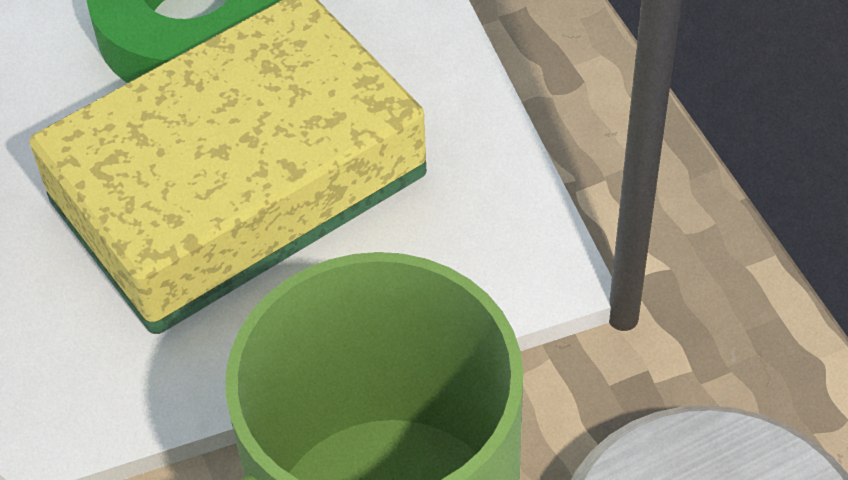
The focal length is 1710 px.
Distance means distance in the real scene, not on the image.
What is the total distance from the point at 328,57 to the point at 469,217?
6.7 centimetres

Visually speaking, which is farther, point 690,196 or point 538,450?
point 690,196

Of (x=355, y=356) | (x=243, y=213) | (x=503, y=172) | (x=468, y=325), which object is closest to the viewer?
(x=468, y=325)

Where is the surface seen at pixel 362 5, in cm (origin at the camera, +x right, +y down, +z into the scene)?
(-2.1, -8.2, 59.5)

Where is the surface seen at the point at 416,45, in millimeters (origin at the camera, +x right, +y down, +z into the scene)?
(-3, -66, 583)

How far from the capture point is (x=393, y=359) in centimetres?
47.5

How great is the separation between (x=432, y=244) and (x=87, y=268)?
0.11m

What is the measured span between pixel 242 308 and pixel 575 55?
0.15 metres

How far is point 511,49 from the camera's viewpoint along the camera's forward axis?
59.3 cm

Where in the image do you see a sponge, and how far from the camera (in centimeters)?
(230,158), 51.5 centimeters

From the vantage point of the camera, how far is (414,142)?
1.746 feet

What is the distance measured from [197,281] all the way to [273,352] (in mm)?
73

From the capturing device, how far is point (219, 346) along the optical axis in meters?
0.52

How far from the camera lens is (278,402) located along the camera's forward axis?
0.46 m

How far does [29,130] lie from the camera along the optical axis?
56.6cm

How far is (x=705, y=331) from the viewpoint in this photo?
0.52m

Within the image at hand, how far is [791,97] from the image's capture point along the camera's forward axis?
1.02 meters
